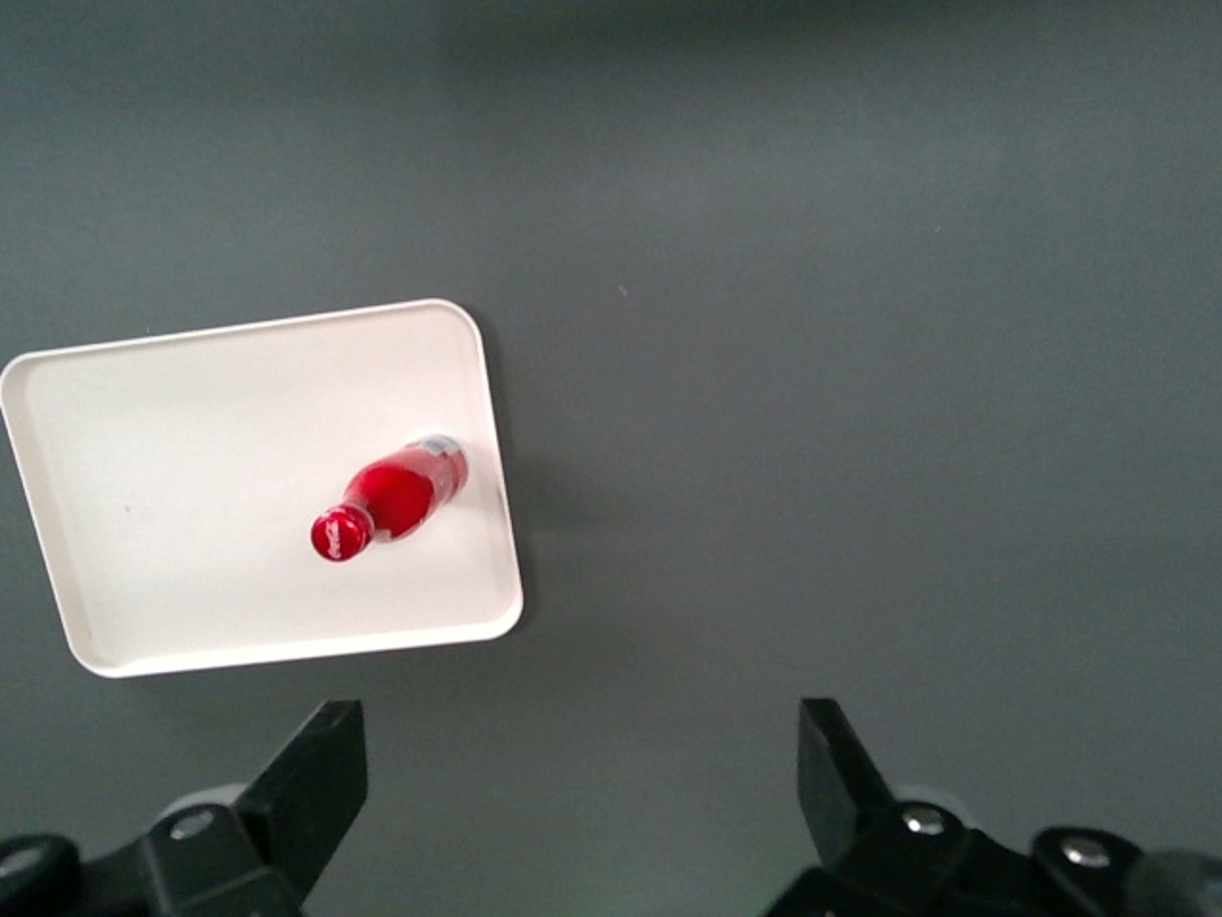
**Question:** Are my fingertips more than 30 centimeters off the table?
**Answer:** yep

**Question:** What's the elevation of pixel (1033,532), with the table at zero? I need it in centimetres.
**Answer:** It's 0.0 centimeters up.

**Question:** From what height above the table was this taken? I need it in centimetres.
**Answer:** The camera is at 55.9 centimeters.

